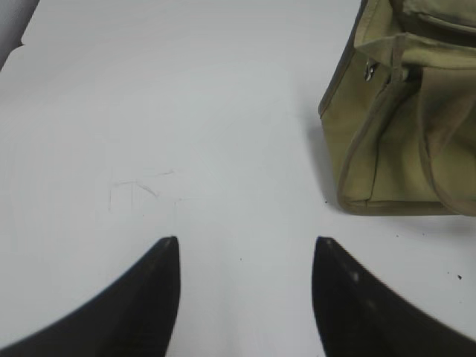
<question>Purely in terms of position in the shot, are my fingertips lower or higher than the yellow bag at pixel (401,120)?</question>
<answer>lower</answer>
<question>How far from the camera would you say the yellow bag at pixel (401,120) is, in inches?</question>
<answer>12.1</answer>
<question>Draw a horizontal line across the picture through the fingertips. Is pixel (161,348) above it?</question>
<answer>no</answer>
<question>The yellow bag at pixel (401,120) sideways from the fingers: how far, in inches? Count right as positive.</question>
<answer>+5.2</answer>
